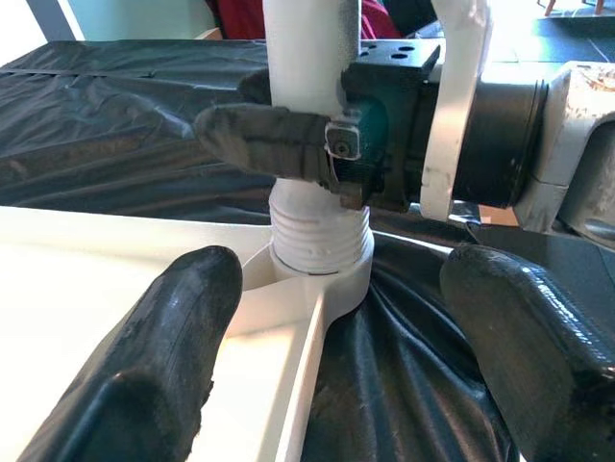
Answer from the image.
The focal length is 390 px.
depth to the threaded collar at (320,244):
17.6cm
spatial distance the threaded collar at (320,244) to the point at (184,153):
24.7cm
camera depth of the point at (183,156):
36.7cm
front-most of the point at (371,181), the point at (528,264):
the point at (528,264)
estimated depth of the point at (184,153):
37.2cm
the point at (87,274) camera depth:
23.1cm
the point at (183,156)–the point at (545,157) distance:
32.4cm
